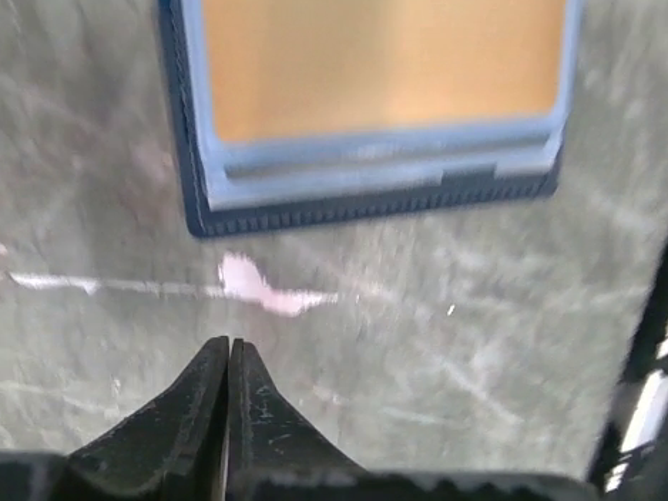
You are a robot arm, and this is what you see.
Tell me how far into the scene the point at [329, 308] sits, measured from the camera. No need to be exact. About 18 centimeters
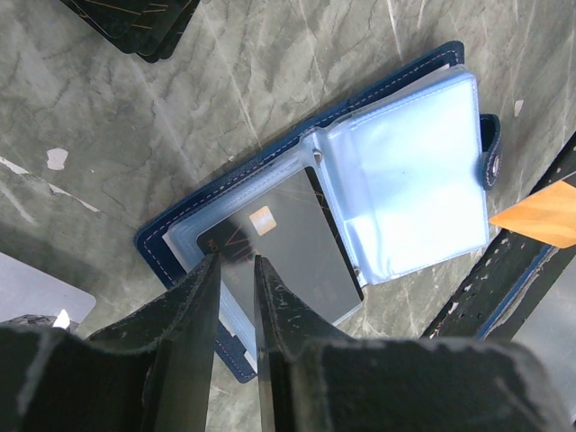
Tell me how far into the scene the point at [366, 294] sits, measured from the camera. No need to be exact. About 23 centimeters
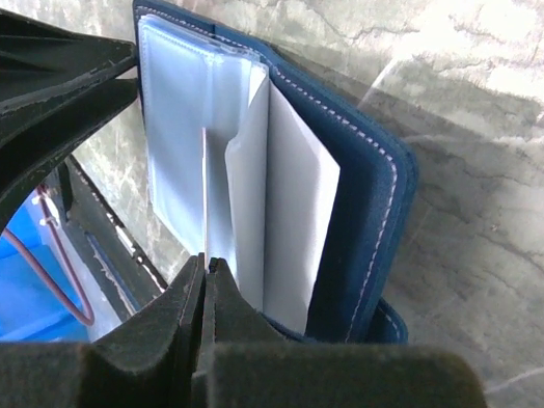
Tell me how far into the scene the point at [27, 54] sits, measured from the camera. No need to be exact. About 18 centimeters
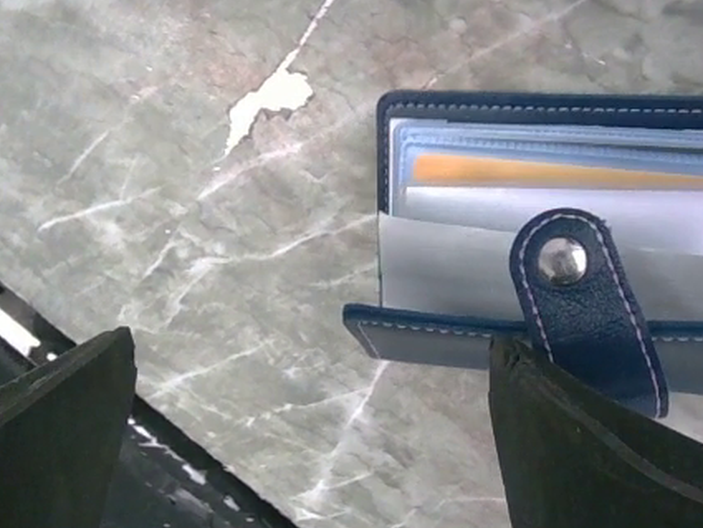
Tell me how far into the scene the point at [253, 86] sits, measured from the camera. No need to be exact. About 22 centimeters
